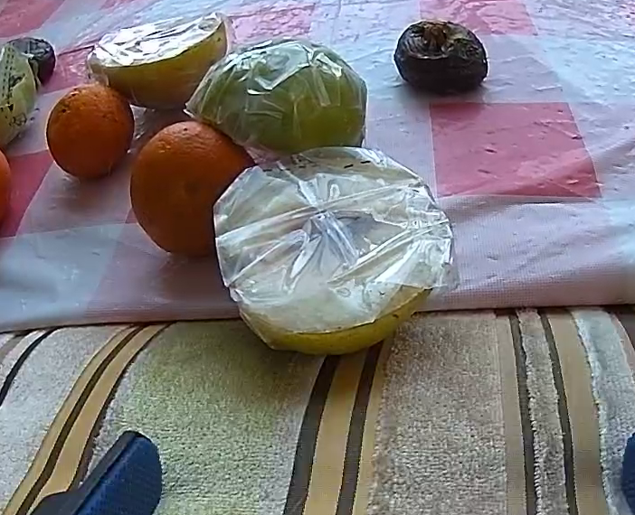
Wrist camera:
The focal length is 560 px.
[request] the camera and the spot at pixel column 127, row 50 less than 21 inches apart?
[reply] Yes
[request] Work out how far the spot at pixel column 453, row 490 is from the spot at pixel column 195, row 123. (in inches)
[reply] About 5.0 inches
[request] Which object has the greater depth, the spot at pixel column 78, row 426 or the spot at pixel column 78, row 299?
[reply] The spot at pixel column 78, row 299
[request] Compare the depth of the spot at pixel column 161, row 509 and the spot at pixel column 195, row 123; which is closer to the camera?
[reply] The spot at pixel column 161, row 509
